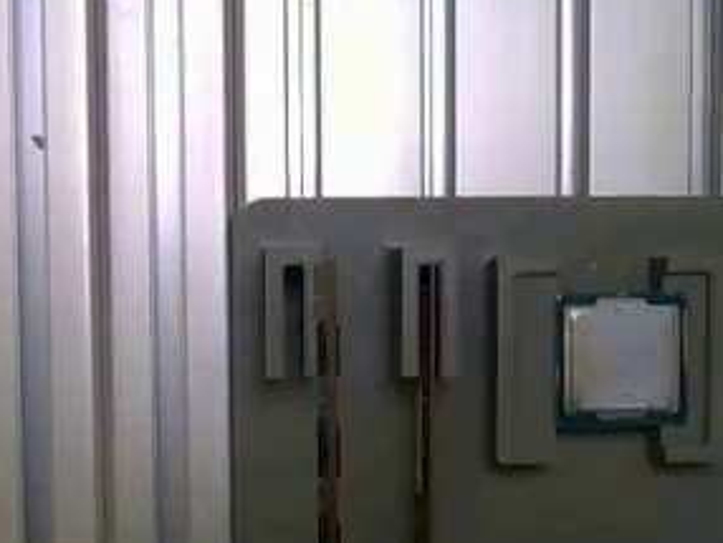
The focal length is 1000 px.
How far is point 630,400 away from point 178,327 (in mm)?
129

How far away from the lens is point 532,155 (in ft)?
0.98

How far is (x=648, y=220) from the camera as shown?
0.30 meters

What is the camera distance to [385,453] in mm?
287

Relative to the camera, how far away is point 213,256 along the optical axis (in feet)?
0.95

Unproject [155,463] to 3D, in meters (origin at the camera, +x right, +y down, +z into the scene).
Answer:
(-0.060, 0.056, 0.286)

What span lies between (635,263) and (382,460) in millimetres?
91

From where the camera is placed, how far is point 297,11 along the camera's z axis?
0.963ft

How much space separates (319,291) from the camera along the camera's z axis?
0.914ft

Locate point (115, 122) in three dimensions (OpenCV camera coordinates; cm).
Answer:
(-7.1, -4.3, 28.7)

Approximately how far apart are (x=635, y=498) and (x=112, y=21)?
205 mm

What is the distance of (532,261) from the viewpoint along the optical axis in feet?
0.93

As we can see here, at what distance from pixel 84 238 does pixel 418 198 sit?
0.317ft

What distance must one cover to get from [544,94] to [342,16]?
2.47 inches

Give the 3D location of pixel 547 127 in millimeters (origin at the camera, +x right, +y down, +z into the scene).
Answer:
(53, -41, 300)

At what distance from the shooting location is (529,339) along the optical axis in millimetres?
281

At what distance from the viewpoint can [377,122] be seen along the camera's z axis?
29.5 centimetres
